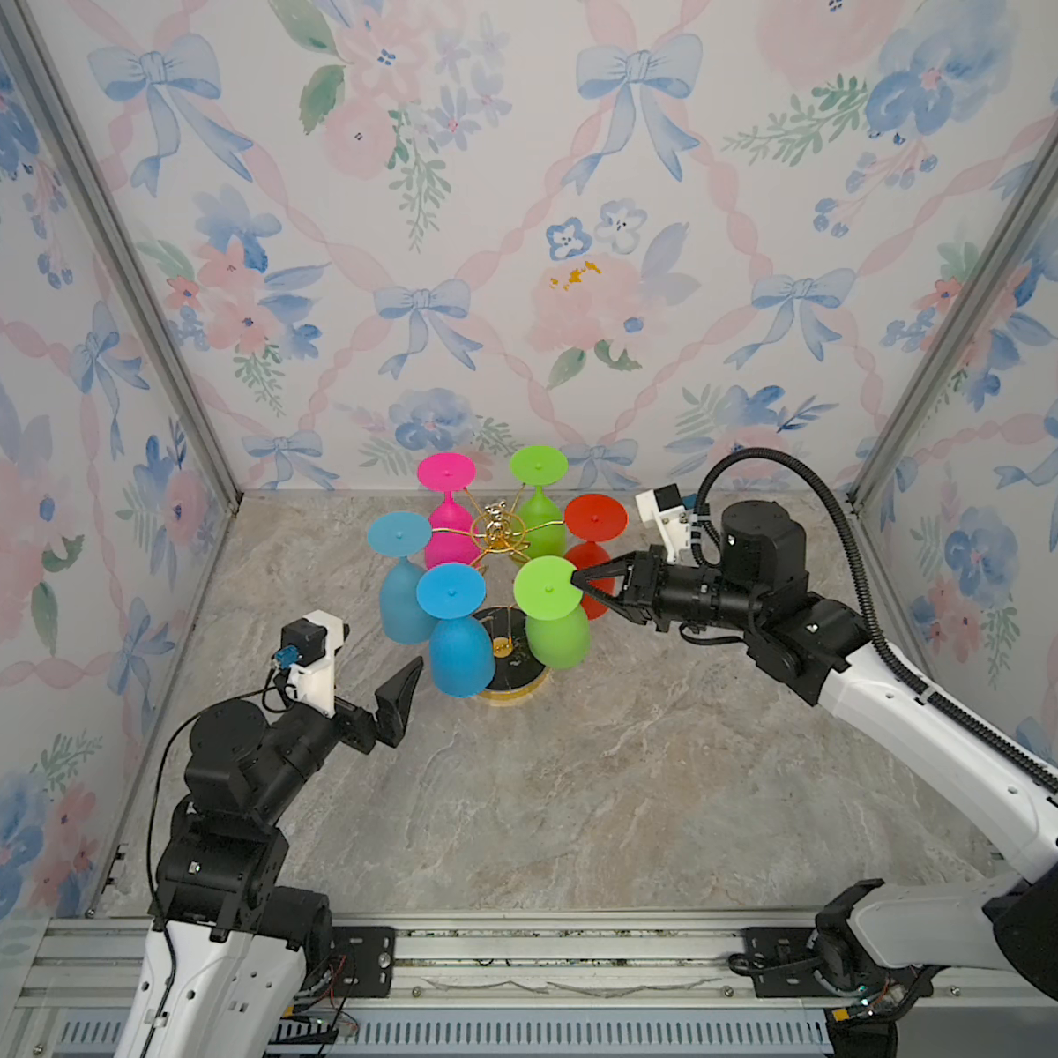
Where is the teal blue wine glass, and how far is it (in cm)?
(400, 535), 77.2 cm
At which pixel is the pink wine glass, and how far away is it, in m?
(453, 536), 0.776 m
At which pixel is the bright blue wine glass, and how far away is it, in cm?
(462, 650), 77.4 cm
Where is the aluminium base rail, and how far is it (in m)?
(602, 982), 0.751 m
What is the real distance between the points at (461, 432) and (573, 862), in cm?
71.6
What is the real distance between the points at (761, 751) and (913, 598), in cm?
44.3
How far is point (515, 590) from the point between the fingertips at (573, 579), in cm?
6.4
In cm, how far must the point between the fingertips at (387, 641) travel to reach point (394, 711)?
10.1
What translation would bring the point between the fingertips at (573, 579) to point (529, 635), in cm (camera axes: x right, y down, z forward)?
-4.4, 7.0, 9.5
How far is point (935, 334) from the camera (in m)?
1.01
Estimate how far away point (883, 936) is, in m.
0.64
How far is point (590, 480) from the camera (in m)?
1.26
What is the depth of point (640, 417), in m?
1.15
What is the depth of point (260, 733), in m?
0.51
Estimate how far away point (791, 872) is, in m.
0.82
